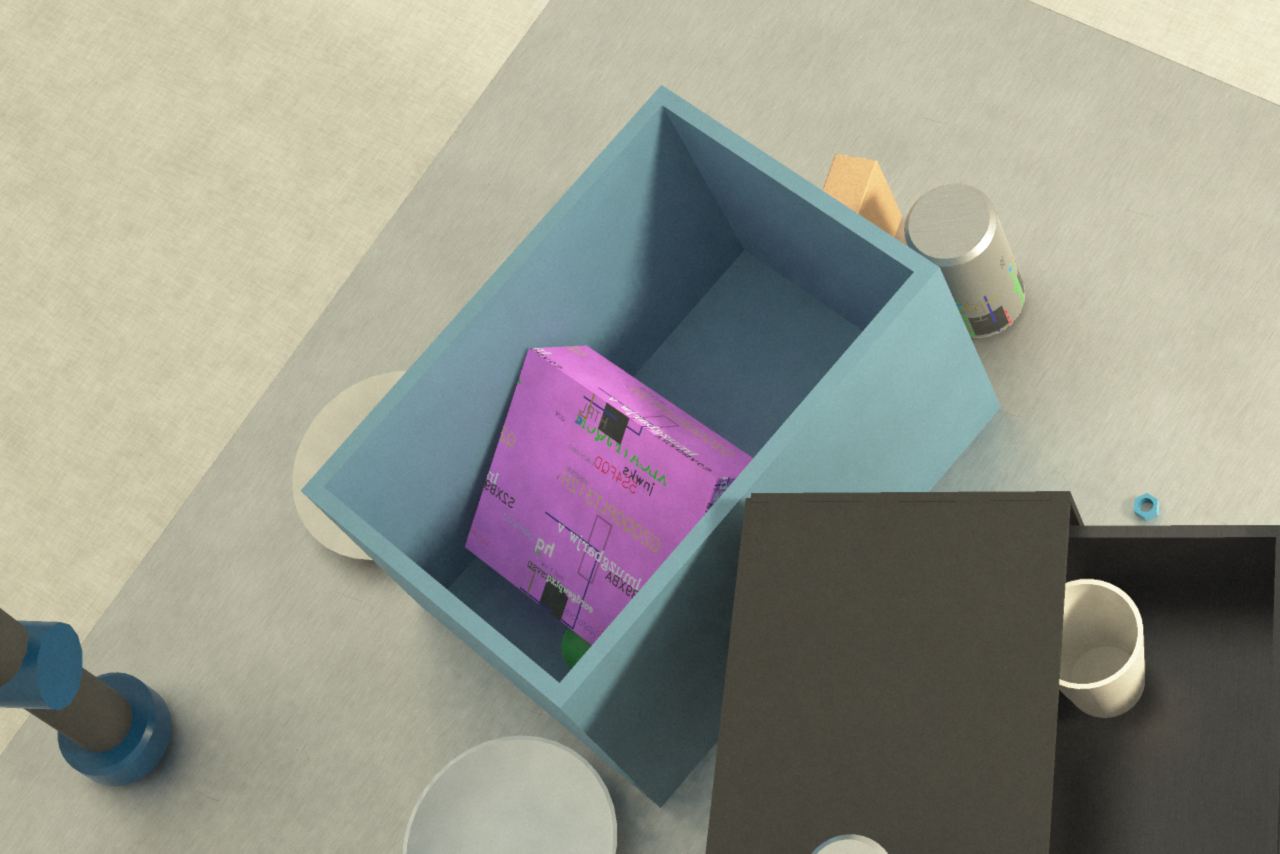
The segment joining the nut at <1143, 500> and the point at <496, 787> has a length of 50 centimeters.
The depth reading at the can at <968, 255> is 189 centimeters.
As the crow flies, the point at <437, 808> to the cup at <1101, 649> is 51 centimeters.
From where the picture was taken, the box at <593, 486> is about 191 centimeters away.
